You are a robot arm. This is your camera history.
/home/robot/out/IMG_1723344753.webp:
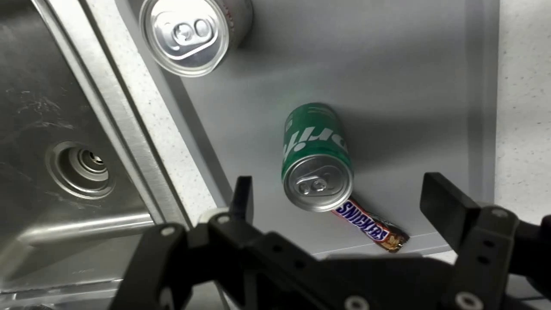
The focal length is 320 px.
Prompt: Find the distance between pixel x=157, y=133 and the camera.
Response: 34.4 centimeters

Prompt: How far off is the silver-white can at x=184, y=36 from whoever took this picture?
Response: 18.8 centimeters

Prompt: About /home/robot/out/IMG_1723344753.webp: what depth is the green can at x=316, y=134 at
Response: 25.0 centimeters

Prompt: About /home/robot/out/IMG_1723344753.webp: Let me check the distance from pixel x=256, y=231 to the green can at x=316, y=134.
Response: 15.3 centimeters

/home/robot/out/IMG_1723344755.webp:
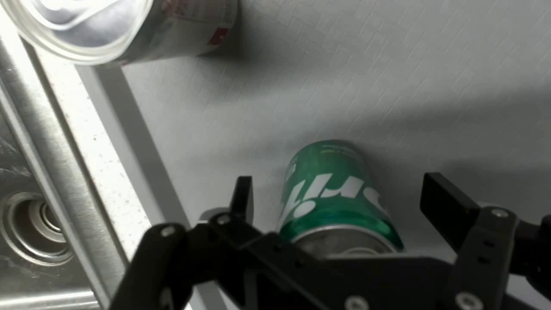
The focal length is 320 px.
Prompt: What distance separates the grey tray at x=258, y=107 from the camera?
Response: 20.7 centimeters

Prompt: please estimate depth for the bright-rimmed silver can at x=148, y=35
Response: 10.2 centimeters

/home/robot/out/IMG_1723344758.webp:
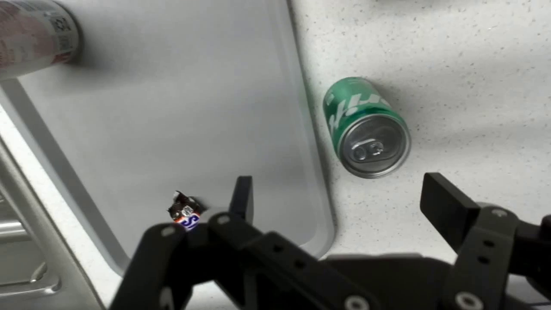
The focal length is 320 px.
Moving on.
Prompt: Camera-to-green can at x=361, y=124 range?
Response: 22.0 centimeters

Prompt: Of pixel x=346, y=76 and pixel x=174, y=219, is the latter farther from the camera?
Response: yes

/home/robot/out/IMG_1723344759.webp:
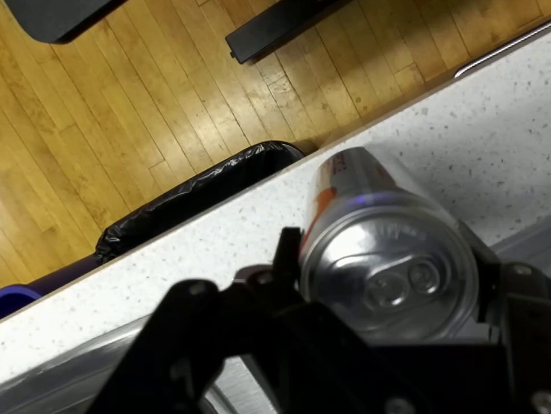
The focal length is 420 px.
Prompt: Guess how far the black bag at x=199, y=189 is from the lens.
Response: 59.8 centimeters

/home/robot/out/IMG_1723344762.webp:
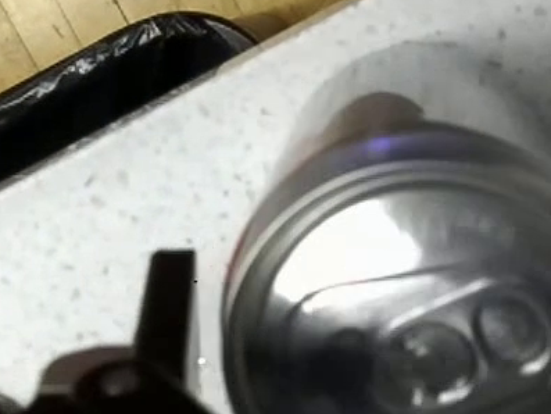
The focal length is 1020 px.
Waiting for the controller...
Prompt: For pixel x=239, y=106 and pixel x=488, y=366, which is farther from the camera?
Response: pixel x=239, y=106

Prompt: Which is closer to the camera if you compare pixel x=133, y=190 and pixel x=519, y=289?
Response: pixel x=519, y=289

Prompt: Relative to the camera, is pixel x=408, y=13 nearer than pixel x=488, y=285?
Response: no

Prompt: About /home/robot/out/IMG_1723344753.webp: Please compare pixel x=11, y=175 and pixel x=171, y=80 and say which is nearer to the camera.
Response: pixel x=171, y=80

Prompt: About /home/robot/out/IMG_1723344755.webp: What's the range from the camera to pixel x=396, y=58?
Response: 18.8 centimeters

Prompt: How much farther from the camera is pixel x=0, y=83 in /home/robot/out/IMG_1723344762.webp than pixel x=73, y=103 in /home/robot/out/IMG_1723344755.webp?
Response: 83.9 centimeters

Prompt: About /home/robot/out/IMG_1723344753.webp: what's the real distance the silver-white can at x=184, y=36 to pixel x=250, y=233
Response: 13.6 centimeters

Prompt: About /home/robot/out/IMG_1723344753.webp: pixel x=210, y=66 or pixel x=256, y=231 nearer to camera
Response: pixel x=256, y=231

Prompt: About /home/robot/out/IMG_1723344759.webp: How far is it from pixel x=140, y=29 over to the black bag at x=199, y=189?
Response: 64.9 centimeters

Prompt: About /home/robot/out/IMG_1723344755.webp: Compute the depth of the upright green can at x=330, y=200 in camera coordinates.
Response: 13.4 centimeters

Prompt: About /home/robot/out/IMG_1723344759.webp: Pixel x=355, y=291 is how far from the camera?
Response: 13.0 centimeters

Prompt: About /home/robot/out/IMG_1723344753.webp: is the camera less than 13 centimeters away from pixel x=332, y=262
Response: yes

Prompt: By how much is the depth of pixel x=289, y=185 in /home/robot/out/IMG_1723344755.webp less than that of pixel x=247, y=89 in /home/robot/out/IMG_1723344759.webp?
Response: 86.2 centimeters

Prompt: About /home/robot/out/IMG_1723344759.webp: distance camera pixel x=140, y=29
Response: 104.9 centimeters

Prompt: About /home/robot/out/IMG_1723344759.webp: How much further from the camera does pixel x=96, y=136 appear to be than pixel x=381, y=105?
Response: 15.4 centimeters

